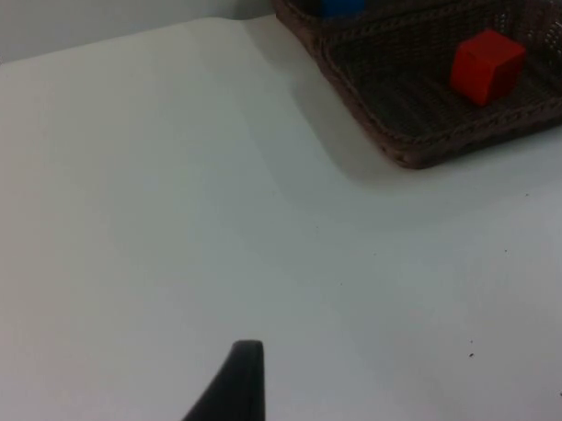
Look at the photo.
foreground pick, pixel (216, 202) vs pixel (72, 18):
pixel (216, 202)
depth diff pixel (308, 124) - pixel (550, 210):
9.3 centimetres
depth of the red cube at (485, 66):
56.2 centimetres
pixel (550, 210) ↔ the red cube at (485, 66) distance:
15.6 centimetres
